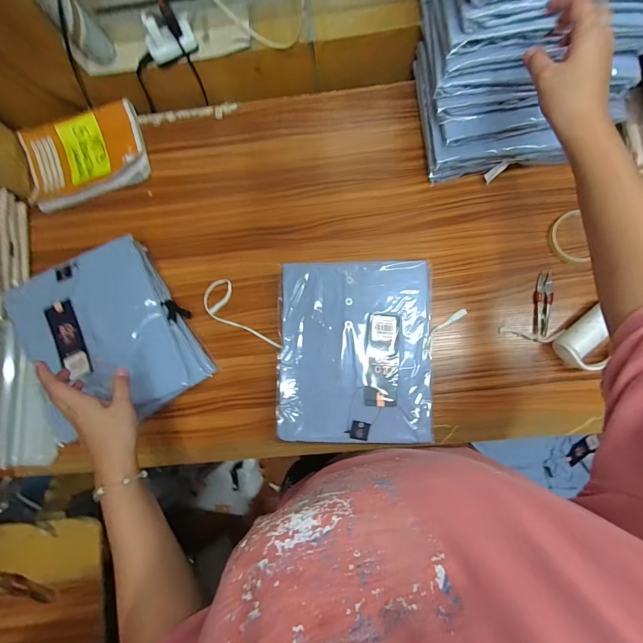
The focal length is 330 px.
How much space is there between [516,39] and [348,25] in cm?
26.3

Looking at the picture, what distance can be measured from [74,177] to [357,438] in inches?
25.91

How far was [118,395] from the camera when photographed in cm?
40.9

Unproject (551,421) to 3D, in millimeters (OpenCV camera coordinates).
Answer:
(343, 150, 473)

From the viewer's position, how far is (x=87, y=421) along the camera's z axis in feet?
1.257

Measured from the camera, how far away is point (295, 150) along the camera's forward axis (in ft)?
2.002

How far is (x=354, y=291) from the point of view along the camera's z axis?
47.2 cm

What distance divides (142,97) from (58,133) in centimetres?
16.3

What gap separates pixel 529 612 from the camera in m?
0.159

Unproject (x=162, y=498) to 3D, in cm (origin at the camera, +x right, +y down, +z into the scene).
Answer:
(-38.0, 43.0, 81.5)

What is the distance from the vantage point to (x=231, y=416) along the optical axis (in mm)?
541

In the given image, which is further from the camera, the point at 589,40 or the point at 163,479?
the point at 163,479

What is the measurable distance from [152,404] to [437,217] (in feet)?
1.791

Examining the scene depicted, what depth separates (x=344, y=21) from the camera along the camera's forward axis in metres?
0.528

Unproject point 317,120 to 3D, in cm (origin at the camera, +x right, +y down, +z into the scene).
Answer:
(-0.4, -35.1, 59.8)

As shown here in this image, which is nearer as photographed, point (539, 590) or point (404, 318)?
point (539, 590)

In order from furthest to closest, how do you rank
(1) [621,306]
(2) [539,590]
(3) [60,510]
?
(3) [60,510]
(1) [621,306]
(2) [539,590]

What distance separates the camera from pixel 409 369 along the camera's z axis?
1.500 feet

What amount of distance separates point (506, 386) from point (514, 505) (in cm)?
33.3

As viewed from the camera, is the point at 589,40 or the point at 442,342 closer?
the point at 589,40

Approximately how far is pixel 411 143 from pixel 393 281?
277 millimetres

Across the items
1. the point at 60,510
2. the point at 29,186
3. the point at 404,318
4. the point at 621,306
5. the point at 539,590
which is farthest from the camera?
the point at 29,186

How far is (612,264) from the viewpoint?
0.291m
